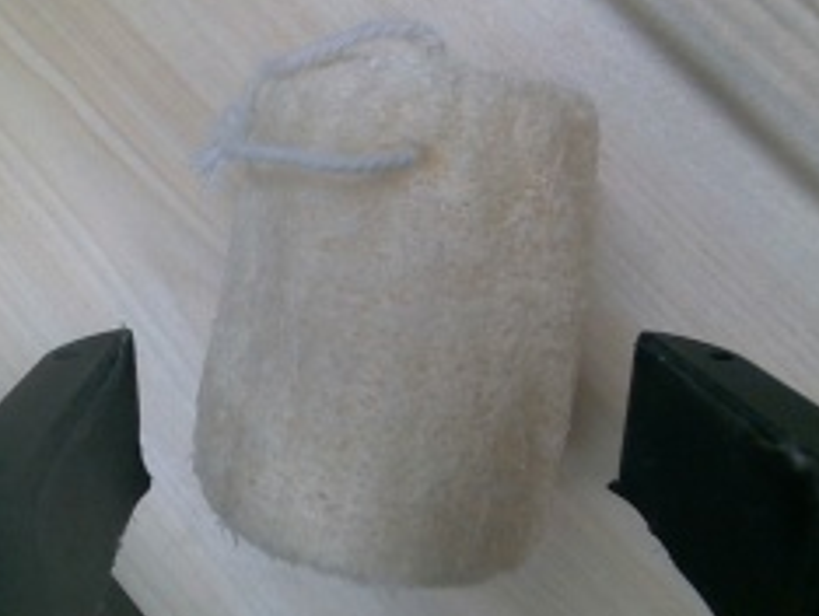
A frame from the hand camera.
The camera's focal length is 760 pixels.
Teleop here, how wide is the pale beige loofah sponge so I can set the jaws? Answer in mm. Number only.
58
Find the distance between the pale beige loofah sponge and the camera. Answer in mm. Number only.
111
